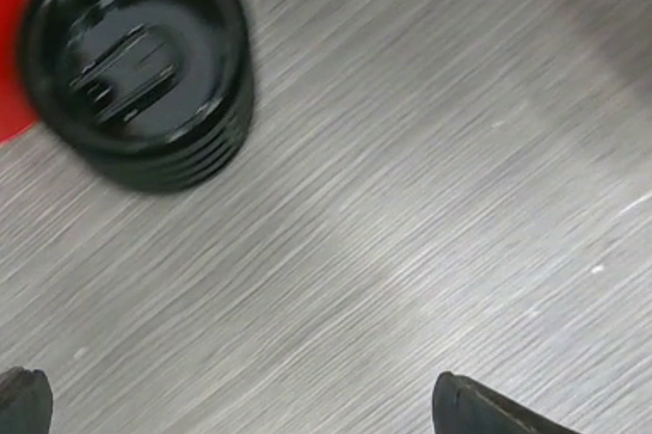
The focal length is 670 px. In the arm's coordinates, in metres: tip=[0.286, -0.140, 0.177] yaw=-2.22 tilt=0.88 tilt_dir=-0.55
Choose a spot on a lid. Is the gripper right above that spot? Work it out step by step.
Lid: at (135, 38)
Spot straight below the gripper: (287, 338)
Error right in the image ≈ -0.055 m
Error up in the image ≈ 0.121 m
Image right, in the arm's axes = (cos(yaw), sin(yaw)) = (cos(-2.22), sin(-2.22)) = (-0.605, -0.797)
Image up, in the arm's axes = (-sin(yaw), cos(yaw)) = (0.797, -0.605)
Move = error right * image right + error up * image up = -0.055 * (-0.605, -0.797) + 0.121 * (0.797, -0.605) = (0.130, -0.029) m
Target = tip + move = (0.286, -0.140) + (0.130, -0.029) = (0.416, -0.169) m
Distance to move = sqrt(0.130^2 + (-0.029)^2) = 0.133 m
Lined up (within 0.02 m)? 0.133 >= 0.02, so no
